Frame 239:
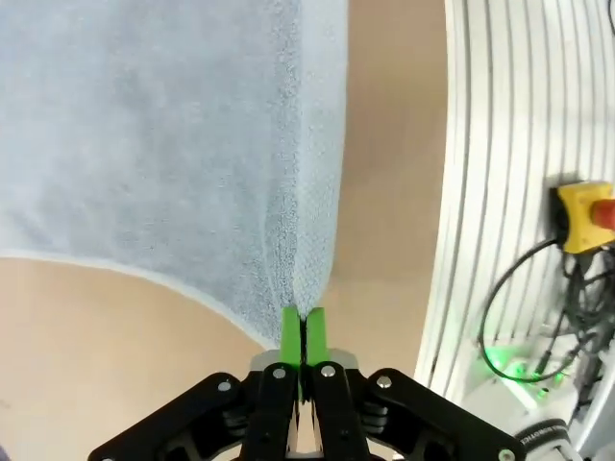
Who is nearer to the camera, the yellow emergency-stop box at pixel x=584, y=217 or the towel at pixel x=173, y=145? the towel
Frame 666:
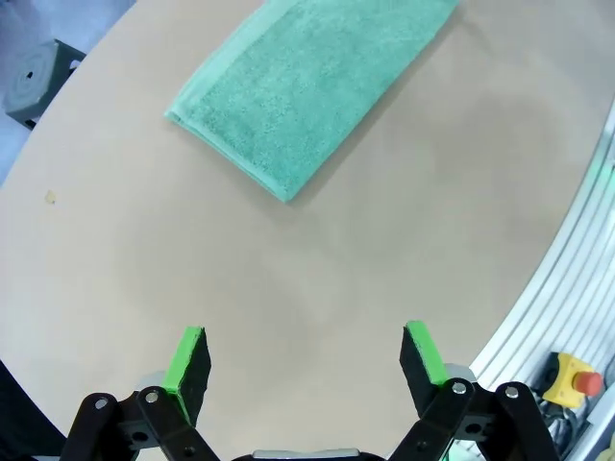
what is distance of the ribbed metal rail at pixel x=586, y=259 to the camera 18.0 inches
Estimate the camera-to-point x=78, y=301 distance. 13.3 inches
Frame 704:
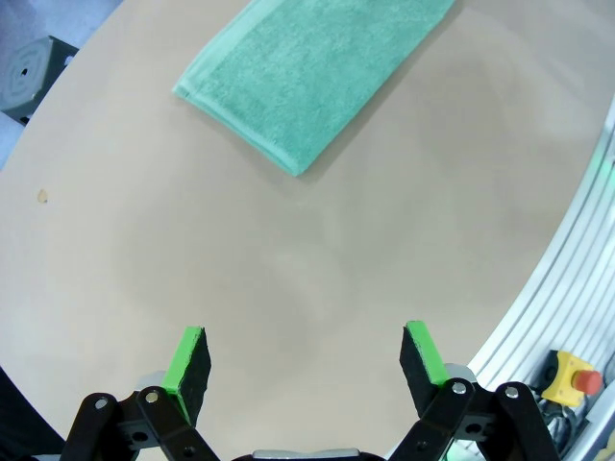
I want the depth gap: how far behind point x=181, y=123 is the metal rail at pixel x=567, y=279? 4.8 inches
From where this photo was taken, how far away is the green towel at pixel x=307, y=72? 12.7 inches
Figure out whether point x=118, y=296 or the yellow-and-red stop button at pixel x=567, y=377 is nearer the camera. point x=118, y=296
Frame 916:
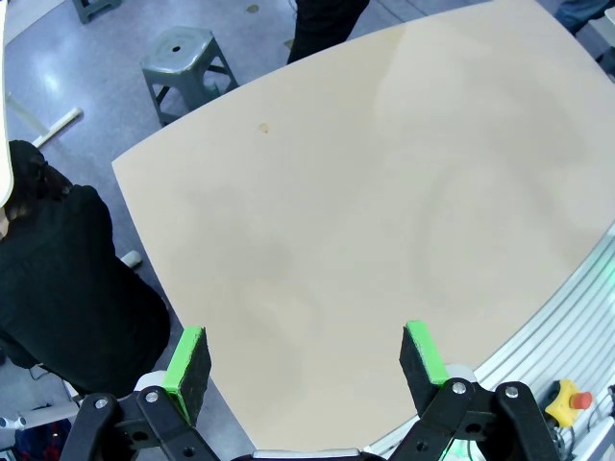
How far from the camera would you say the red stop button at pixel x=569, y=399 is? 19.4 inches
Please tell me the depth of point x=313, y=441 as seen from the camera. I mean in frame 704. 12.7 inches
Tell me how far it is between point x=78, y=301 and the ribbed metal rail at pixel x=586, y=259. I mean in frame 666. 29.6 inches
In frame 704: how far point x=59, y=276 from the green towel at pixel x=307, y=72 14.0 inches
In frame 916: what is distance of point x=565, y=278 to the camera 19.1 inches
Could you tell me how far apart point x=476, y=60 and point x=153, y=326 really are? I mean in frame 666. 18.5 inches
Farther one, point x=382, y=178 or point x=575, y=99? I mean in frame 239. point x=575, y=99
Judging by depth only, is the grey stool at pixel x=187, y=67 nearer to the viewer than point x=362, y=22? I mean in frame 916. yep
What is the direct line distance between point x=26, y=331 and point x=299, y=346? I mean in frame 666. 14.1 inches
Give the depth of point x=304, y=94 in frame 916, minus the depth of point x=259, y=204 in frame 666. 9.1 inches
